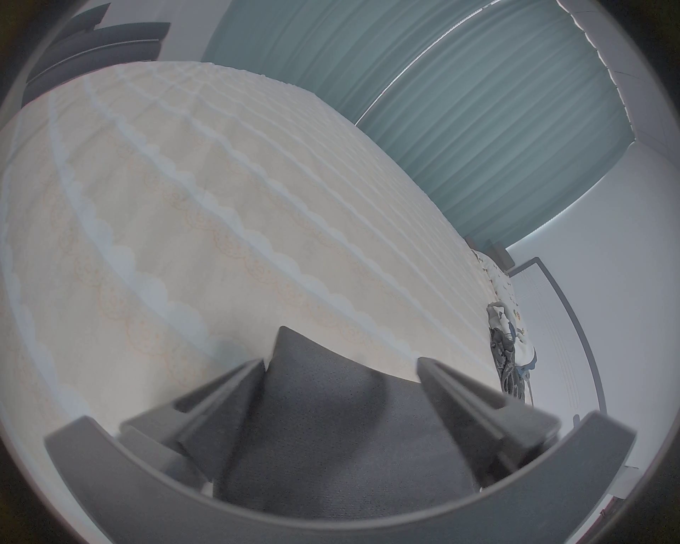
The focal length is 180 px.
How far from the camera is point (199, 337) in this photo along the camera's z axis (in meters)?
0.080

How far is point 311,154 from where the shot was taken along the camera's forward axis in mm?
275

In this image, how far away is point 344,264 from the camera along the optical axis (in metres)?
0.184

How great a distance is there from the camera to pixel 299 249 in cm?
15.6

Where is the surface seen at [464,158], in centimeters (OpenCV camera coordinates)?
(91.6, -83.4, 104.7)

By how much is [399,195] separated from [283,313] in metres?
0.513

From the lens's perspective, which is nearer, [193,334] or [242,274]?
[193,334]

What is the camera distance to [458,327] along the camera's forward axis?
308 mm

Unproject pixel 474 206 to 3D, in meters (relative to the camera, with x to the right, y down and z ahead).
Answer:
(1.119, -0.542, 1.261)

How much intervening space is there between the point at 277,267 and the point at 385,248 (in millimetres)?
174

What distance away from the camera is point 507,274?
118.7 cm

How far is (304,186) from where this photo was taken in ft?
0.695

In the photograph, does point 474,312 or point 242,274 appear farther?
point 474,312

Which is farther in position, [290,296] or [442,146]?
[442,146]

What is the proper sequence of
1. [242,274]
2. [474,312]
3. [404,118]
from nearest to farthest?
[242,274] < [474,312] < [404,118]

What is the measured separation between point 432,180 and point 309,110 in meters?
1.137

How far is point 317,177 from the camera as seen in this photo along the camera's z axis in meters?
0.244

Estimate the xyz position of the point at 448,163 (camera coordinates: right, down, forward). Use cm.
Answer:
(81.1, -80.1, 111.3)

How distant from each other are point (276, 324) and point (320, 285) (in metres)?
0.052

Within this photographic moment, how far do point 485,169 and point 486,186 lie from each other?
13.6 centimetres

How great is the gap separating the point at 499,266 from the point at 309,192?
1787mm

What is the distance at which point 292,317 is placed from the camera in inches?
4.82

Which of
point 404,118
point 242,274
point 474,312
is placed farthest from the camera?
point 404,118
